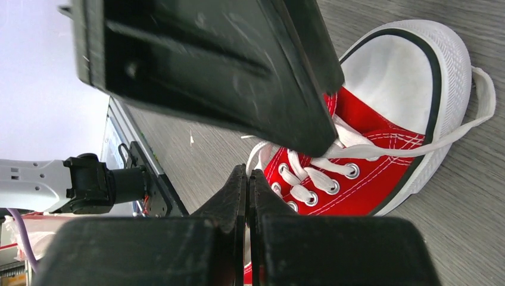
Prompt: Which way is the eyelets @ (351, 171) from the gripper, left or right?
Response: Right

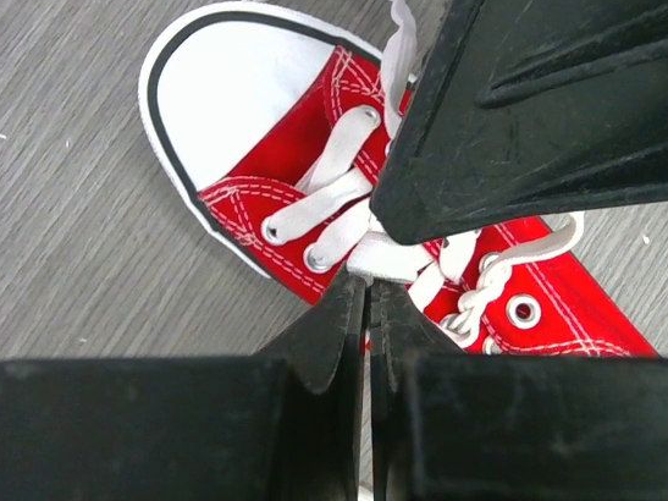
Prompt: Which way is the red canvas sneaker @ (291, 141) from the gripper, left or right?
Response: Left

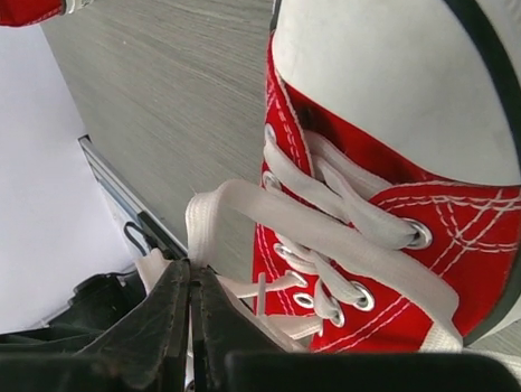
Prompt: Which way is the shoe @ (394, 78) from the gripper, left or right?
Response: Right

